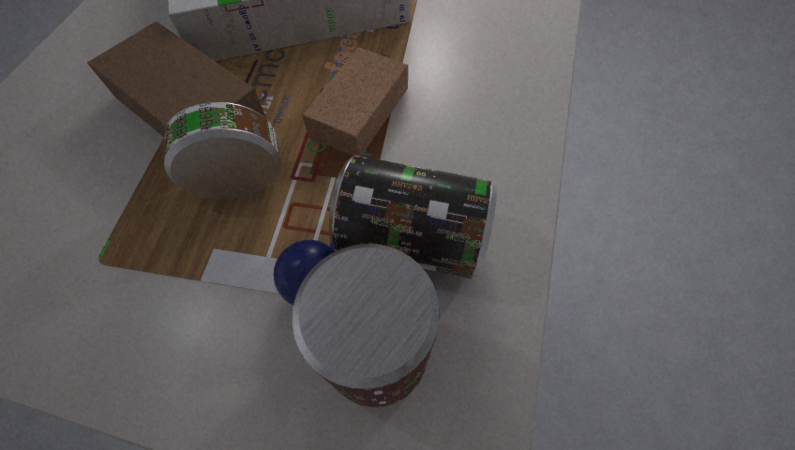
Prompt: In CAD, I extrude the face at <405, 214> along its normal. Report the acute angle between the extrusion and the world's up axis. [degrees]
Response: 28

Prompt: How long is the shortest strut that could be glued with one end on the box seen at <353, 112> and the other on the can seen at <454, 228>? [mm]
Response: 35

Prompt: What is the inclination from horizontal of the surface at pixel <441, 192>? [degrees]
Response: 3

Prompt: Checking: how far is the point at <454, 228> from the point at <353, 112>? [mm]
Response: 161

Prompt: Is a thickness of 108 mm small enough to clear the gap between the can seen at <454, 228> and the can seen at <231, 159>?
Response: Nope

